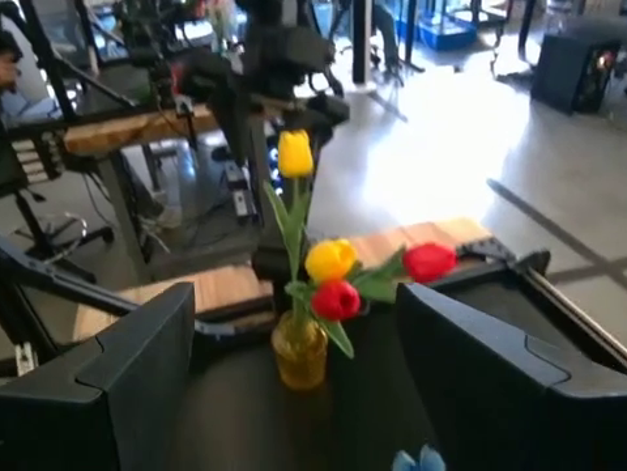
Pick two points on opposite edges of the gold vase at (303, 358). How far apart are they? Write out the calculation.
Actual span ≈ 11.3 cm
Opposite edges: (291, 309), (311, 389)
Span in the image = √((311 - 291)² + (389 - 309)²) = 82 px
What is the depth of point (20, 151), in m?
1.575
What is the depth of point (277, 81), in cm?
43.5
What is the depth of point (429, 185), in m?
2.458
